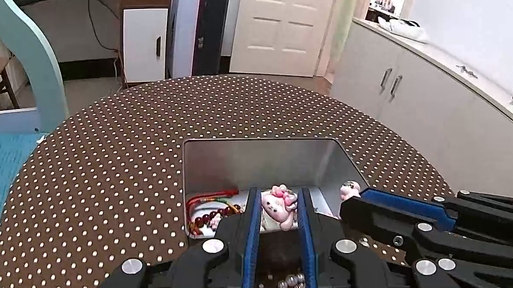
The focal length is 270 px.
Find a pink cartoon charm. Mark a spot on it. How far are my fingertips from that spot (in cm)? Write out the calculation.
Where the fingertips would meet: pixel (278, 199), depth ≈ 13.1 cm
Pink cartoon charm: pixel (279, 202), depth ≈ 13.0 cm
Ahead = object depth − fingertip depth = 13.0 − 13.1 = -0.1 cm
Right of the fingertips ≈ 0.1 cm
Down from the fingertips ≈ 0.2 cm
Distance = √(ahead² + right² + down²) = √((-0.1)² + 0.1² + 0.2²) = 0.2 cm
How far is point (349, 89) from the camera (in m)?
1.35
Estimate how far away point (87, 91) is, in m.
1.59
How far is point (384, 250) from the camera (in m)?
0.23
